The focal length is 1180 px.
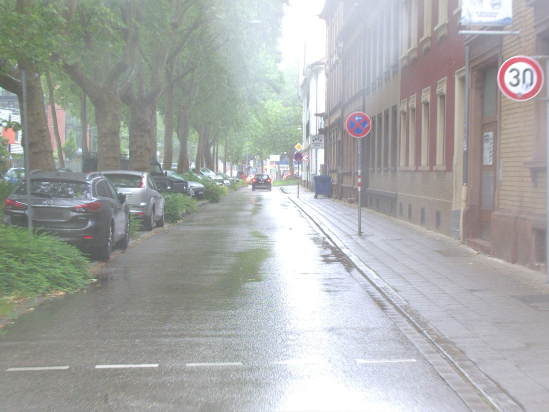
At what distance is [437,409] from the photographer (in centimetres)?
813

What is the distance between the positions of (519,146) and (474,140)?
5.60 m

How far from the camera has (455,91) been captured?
1034 inches

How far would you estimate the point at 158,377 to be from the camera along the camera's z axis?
9.54 metres

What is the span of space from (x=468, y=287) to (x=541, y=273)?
77.5 inches

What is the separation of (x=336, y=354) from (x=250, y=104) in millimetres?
68177

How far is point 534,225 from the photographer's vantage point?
17772mm

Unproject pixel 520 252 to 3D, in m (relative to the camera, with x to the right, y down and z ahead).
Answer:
(3.89, 0.73, 18.59)

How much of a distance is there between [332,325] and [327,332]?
0.68 m

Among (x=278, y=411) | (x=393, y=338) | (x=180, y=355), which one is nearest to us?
(x=278, y=411)

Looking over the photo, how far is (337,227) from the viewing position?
3251cm

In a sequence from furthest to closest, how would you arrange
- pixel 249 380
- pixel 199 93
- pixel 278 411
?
pixel 199 93, pixel 249 380, pixel 278 411

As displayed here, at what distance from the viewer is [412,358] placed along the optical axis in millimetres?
10228

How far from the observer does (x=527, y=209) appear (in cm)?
1860

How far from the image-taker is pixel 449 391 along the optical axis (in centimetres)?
872

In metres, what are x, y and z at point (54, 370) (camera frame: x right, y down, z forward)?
(-1.82, 1.35, 9.69)

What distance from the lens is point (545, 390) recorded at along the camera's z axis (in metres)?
8.79

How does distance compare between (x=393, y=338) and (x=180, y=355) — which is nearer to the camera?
(x=180, y=355)

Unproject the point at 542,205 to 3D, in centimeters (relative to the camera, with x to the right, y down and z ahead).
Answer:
(404, -1, 1772)

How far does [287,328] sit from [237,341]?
3.29ft

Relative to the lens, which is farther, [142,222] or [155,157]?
[155,157]

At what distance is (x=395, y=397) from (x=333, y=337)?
3188mm

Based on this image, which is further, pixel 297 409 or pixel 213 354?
pixel 213 354
